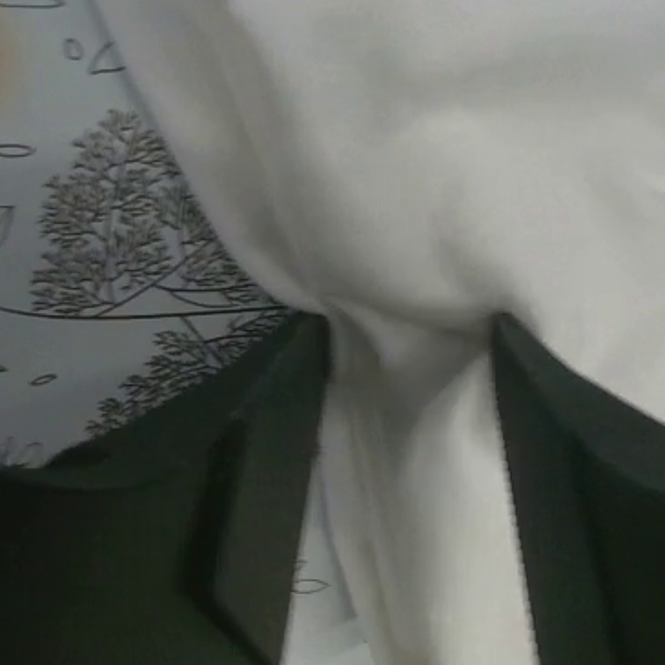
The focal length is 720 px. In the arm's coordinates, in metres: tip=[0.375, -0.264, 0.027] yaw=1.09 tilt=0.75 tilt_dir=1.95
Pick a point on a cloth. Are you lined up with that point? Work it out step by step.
Cloth: at (441, 53)
Where the gripper would land if lowered straight down: (401, 328)
Offset right in the picture ≈ -0.005 m (measured parallel to the ground, though from here the point appears right of the landing spot)
Offset up in the picture ≈ 0.057 m
Picture right, in the arm's axes = (cos(yaw), sin(yaw)) = (cos(1.09), sin(1.09)) = (0.462, 0.887)
Picture up, in the arm's axes = (-sin(yaw), cos(yaw)) = (-0.887, 0.462)
Move = offset right × picture right + offset up × picture up = -0.005 × (0.462, 0.887) + 0.057 × (-0.887, 0.462) = (-0.053, 0.022) m
Goal = tip + move = (0.375, -0.264) + (-0.053, 0.022) = (0.322, -0.242) m
Distance to move = √((-0.053)² + 0.022²) = 0.057 m
Lined up (within 0.02 m)? 0.057 ≥ 0.02, so no
